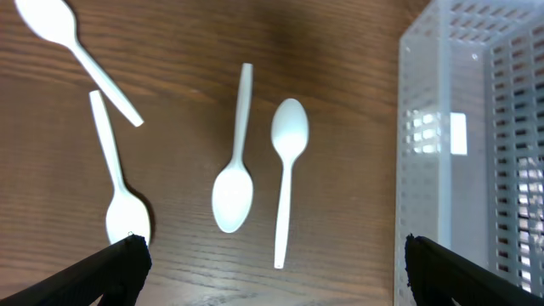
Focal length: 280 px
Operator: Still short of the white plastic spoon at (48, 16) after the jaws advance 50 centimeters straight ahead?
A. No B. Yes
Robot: A. No
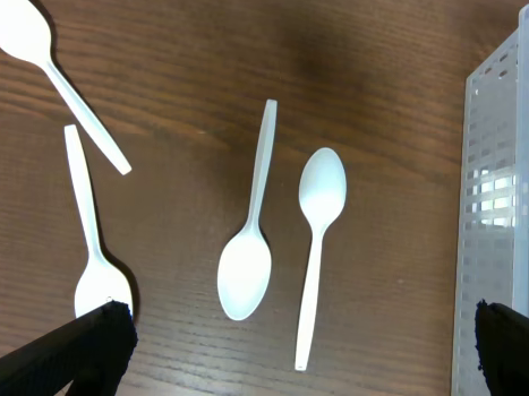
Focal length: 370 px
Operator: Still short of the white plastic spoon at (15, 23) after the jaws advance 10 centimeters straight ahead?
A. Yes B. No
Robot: A. Yes
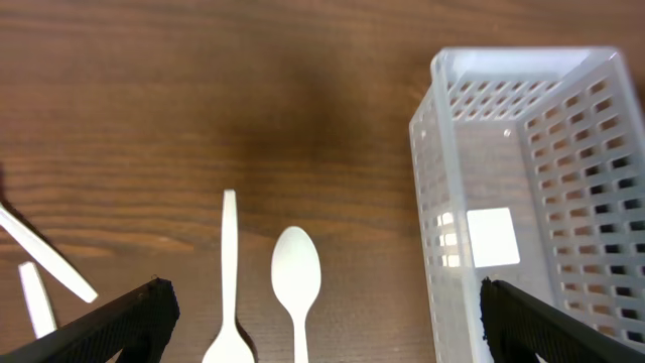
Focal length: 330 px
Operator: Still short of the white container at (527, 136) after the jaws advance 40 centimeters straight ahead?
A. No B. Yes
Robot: A. No
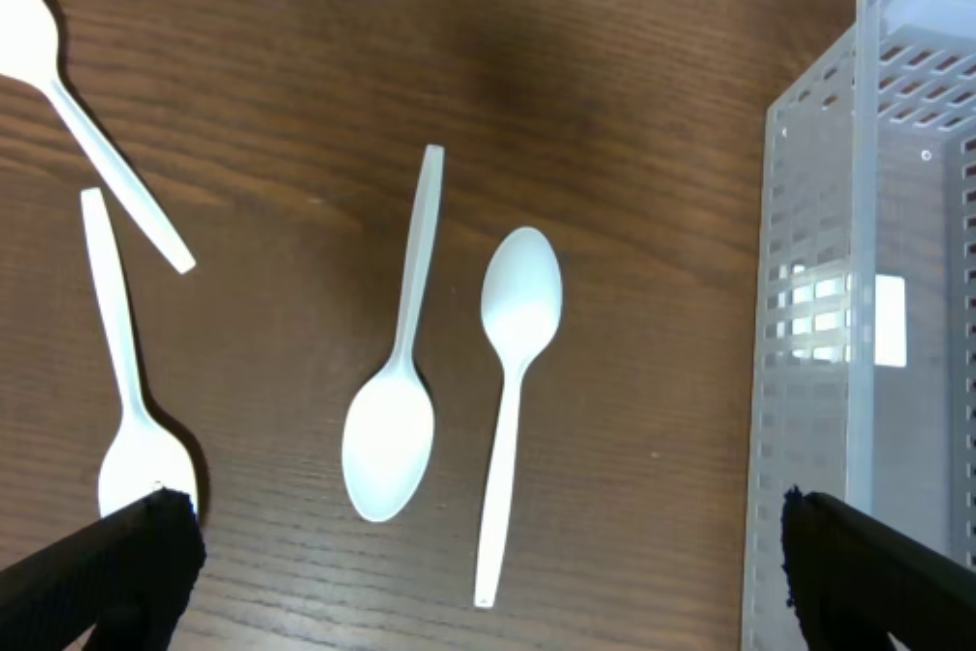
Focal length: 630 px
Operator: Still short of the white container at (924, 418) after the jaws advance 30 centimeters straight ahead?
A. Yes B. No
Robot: B. No
